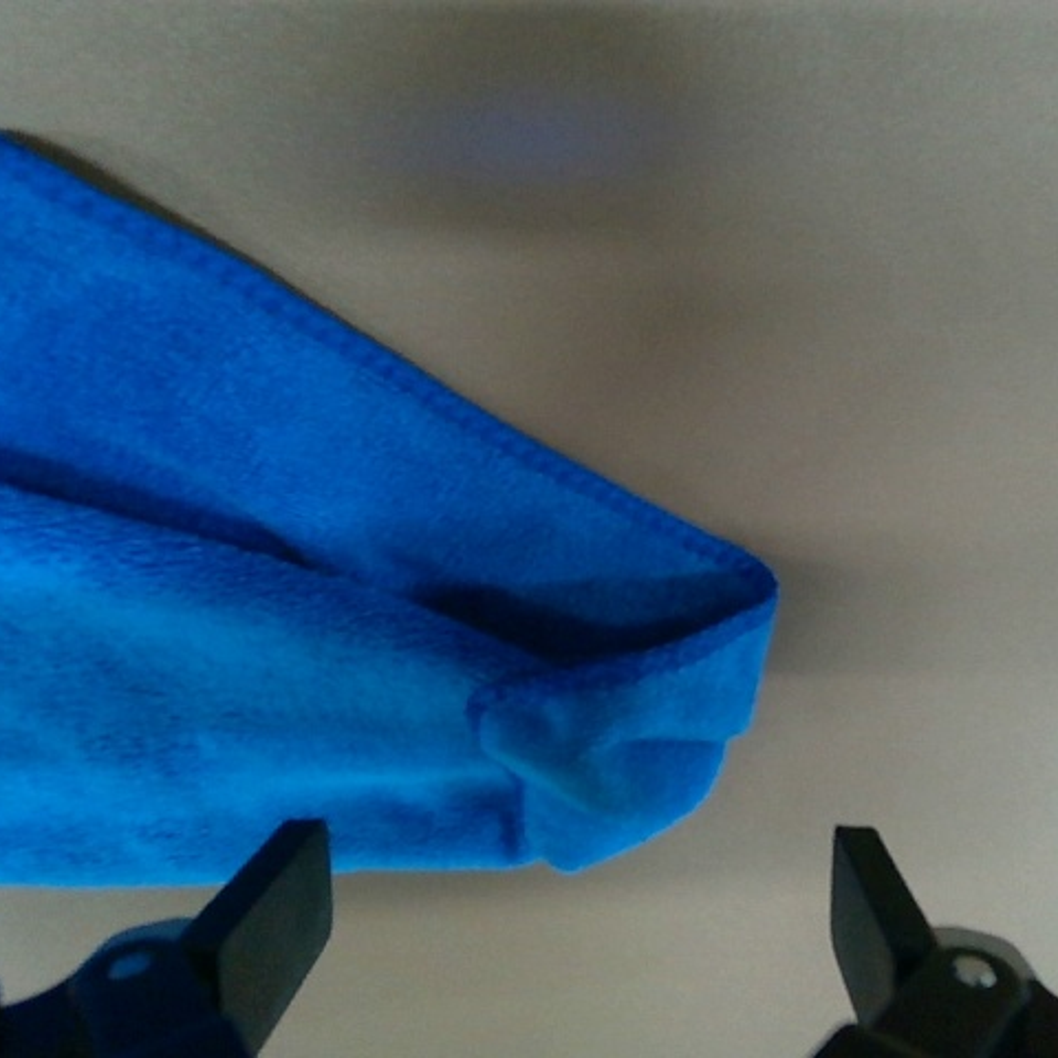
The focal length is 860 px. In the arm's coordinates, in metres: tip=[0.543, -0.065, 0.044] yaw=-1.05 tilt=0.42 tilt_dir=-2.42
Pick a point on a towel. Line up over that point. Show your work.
Towel: at (594, 728)
Where the gripper would land: (587, 815)
Offset right in the picture ≈ 0.002 m
Offset up in the picture ≈ 0.022 m
Picture right, in the arm's axes = (cos(yaw), sin(yaw)) = (cos(-1.05), sin(-1.05)) = (0.498, -0.867)
Picture up, in the arm's axes = (-sin(yaw), cos(yaw)) = (0.867, 0.498)
Move = offset right × picture right + offset up × picture up = 0.002 × (0.498, -0.867) + 0.022 × (0.867, 0.498) = (0.020, 0.009) m
Target = tip + move = (0.543, -0.065) + (0.020, 0.009) = (0.563, -0.056) m
Length of the move = √(0.020² + 0.009²) = 0.022 m
Lined up already (within 0.02 m)? 0.022 ≥ 0.02, so no
